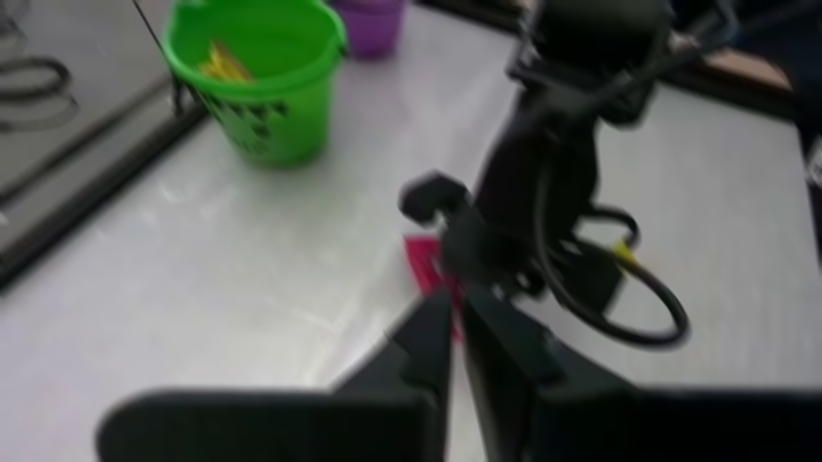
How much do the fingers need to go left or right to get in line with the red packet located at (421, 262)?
Left: 0.004 m.

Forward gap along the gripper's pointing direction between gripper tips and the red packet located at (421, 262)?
0.282 m.

